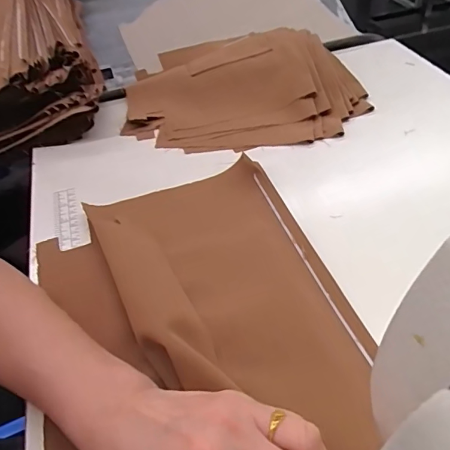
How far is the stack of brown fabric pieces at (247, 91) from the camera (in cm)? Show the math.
Opposite edges: (122, 133), (367, 93)
Physical size ≈ 31.1 cm
Apparent size = √((367 - 122)² + (133 - 93)²) = 248 px
Focal length ≈ 450 px
Depth = focal length × physical size / apparent size = 450 × 31.1 / 248 = 56.4 cm
